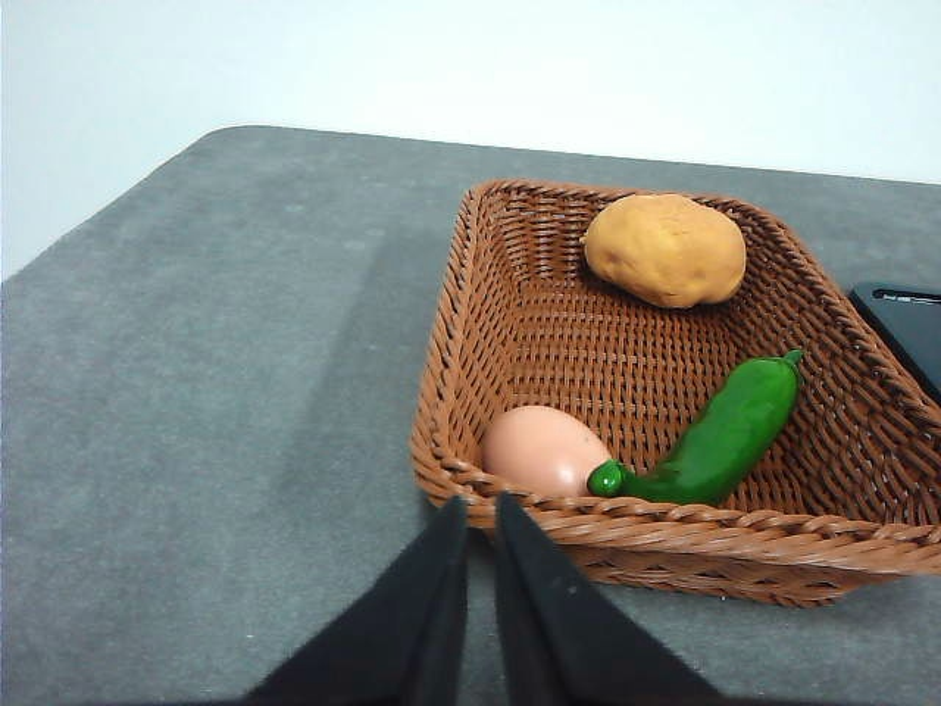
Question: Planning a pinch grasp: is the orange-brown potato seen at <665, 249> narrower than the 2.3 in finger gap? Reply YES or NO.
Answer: NO

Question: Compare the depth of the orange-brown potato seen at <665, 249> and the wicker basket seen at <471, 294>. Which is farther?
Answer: orange-brown potato

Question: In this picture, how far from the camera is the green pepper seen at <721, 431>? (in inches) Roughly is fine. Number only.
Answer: 11

